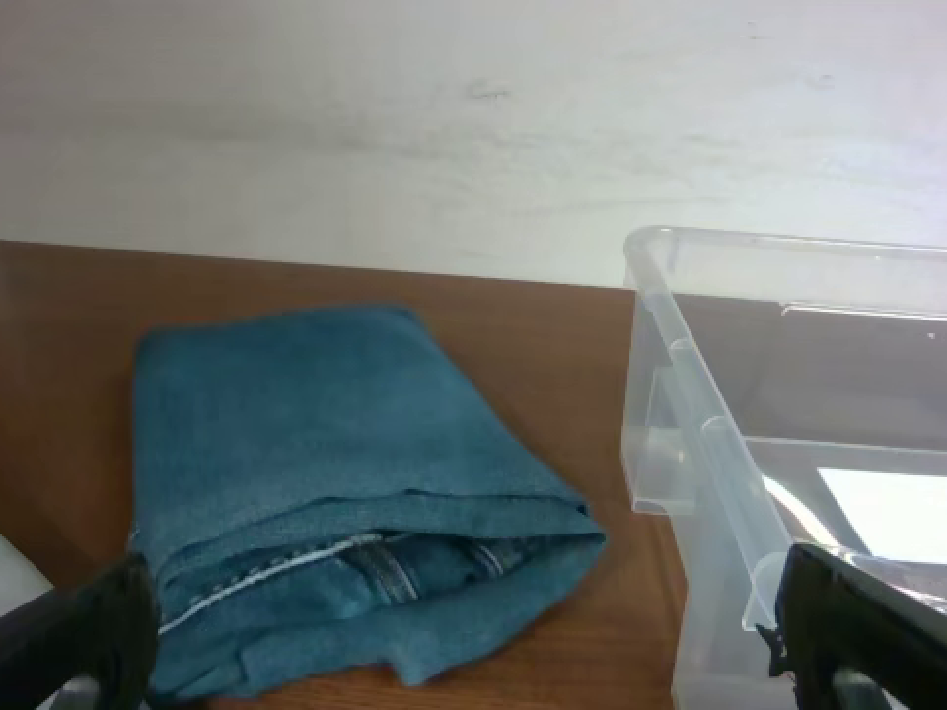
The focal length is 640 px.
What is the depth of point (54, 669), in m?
0.073
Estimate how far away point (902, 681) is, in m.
0.070
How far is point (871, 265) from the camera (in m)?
0.352
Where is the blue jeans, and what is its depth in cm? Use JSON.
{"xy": [364, 535], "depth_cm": 26.4}
